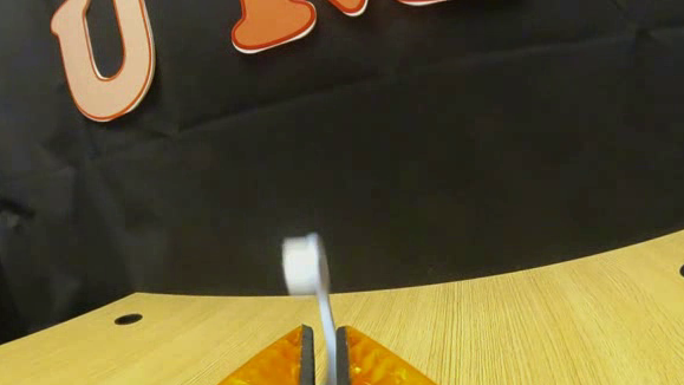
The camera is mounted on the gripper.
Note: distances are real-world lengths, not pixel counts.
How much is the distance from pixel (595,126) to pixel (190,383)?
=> 0.569 metres
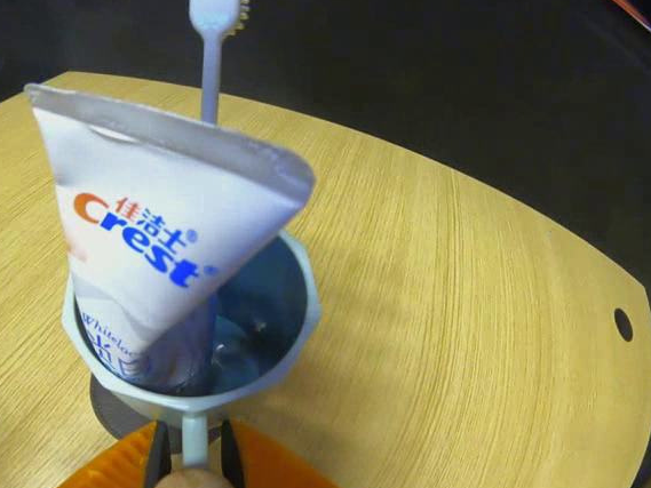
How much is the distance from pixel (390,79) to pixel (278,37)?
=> 0.148 metres
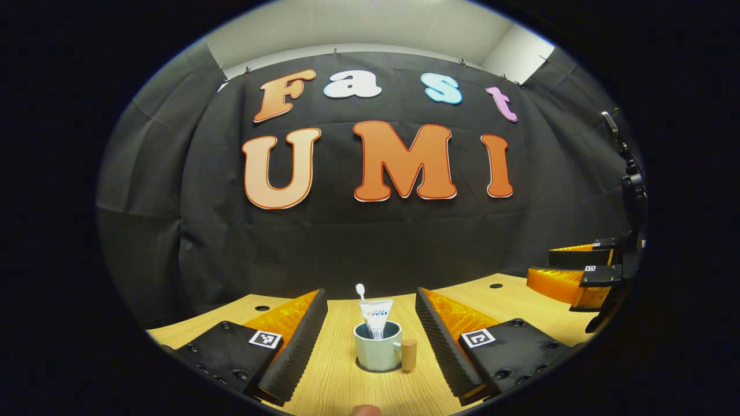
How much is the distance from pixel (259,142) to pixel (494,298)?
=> 1.131 metres
